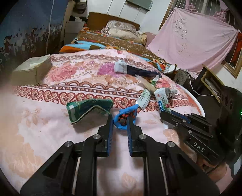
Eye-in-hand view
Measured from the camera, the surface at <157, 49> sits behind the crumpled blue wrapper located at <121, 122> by 55.9 in.
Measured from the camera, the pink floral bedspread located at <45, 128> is 3.5 in away.
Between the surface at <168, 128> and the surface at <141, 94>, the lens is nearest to the surface at <168, 128>.
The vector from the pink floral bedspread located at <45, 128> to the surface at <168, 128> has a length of 7.5 in.
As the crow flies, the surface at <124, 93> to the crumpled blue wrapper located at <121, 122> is 2.9 in.
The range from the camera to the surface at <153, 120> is 6.2 in.
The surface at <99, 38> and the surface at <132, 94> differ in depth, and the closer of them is the surface at <132, 94>.
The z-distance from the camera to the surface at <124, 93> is 7.2 in.
